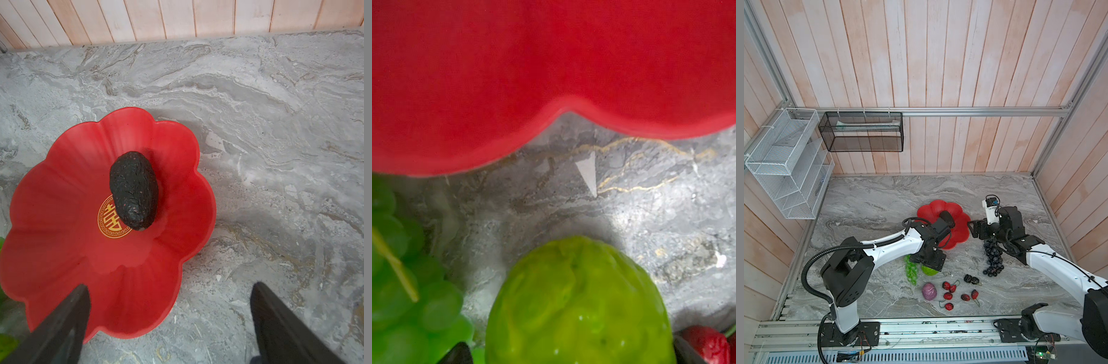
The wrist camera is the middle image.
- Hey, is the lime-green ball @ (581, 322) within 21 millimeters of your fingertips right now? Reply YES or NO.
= NO
